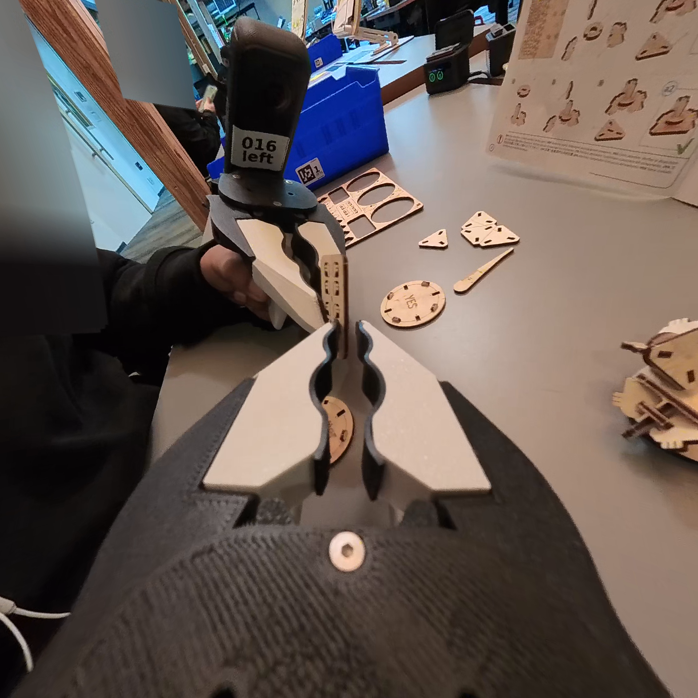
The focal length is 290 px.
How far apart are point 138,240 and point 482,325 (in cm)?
492.4

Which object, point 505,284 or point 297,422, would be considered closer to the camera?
point 297,422

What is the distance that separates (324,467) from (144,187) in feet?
20.239

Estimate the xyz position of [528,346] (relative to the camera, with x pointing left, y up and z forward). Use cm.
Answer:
(-11.3, 0.1, 18.4)

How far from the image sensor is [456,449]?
0.237ft

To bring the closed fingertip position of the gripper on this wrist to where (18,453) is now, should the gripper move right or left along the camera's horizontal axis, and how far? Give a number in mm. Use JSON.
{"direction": "left", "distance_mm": 218}

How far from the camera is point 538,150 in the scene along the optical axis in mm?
278

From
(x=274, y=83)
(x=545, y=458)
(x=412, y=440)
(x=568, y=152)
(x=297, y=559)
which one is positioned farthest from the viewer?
(x=568, y=152)

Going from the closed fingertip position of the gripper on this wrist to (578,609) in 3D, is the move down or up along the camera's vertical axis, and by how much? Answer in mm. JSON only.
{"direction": "down", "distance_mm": 56}

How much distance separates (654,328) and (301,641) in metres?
0.221

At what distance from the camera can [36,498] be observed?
0.191 metres

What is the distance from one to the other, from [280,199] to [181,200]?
75.53 inches

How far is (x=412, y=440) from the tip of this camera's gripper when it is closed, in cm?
8.8

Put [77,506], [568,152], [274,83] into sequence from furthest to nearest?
[568,152] > [77,506] > [274,83]

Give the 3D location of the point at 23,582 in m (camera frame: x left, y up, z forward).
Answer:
(0.189, -0.136, 0.170)

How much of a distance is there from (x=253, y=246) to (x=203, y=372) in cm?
17.0

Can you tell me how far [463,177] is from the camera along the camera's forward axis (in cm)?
34.2

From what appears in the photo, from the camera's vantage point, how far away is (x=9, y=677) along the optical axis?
0.159m

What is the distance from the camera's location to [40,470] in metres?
0.198

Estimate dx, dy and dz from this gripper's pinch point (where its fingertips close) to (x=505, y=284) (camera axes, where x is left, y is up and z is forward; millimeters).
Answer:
(-119, 35, 70)

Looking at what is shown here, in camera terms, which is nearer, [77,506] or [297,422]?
[297,422]

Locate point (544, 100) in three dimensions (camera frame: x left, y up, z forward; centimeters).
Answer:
(-17.6, 22.3, 26.3)

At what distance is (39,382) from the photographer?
0.219m

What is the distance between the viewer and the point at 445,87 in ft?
1.854

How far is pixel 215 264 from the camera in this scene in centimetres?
25.9

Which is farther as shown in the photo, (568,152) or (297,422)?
(568,152)

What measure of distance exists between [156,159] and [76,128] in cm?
356.8
